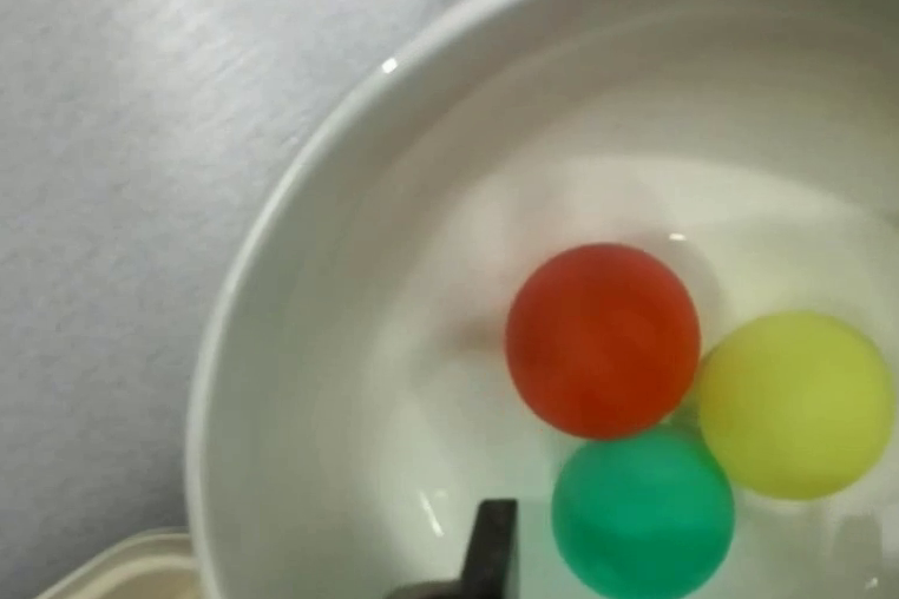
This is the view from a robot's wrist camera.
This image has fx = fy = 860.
Which way should the wrist camera pan, right or left, to push the white bowl at (280,386) out of the image soonest?
right
Between the green ball at (642,513) and the image centre, which has the larger pixel x-coordinate, the object or the centre?
the object
The gripper is over the yellow ball at (798,405) and must go to the green ball at (642,513). Which way across the image should it move, right or left?
left
After turning this image a quarter turn clockwise, is the red ball at (604,340) above or below the yellow ball at (798,405)?
above
If the wrist turned the camera toward the white bowl at (280,386), would it be turning right or left?
left
